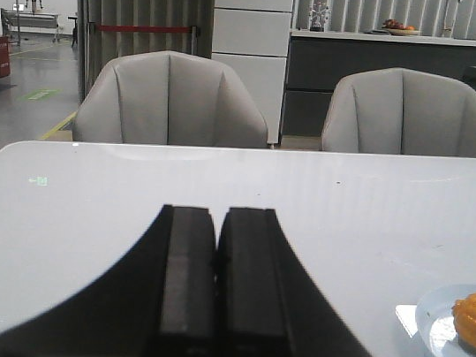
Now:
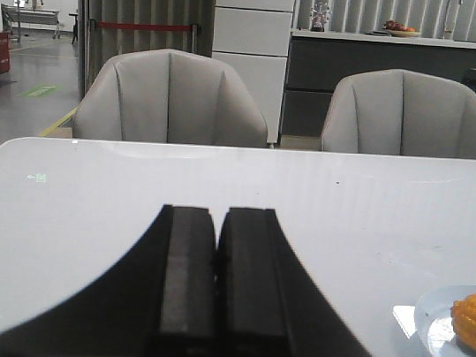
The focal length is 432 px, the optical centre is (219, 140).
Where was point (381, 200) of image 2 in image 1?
[381, 199]
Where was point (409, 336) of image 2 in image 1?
[411, 335]
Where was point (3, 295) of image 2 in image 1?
[4, 299]
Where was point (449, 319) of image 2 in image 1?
[451, 318]
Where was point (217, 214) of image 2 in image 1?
[217, 214]
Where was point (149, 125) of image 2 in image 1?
[149, 127]
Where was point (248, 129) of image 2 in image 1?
[248, 130]
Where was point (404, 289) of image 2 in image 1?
[405, 288]
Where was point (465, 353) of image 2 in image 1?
[467, 352]
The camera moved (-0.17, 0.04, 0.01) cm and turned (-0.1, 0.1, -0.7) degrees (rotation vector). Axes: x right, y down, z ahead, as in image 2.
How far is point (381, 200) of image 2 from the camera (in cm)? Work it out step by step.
In image 1: (381, 199)
Lens distortion: small
Corrected for the turn = (381, 199) rotated by (0.1, -0.1, 0.7) degrees = (379, 200)
Disparity in x = 379 - 381 = -2 px, too small to triangulate
Estimated depth ≈ 71.2 cm
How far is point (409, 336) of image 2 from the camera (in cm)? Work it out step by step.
In image 1: (411, 335)
Lens distortion: small
Corrected for the turn = (411, 335) rotated by (0.1, -0.1, 0.7) degrees = (408, 336)
Disparity in x = 408 - 409 = -1 px, too small to triangulate
Estimated depth ≈ 40.2 cm
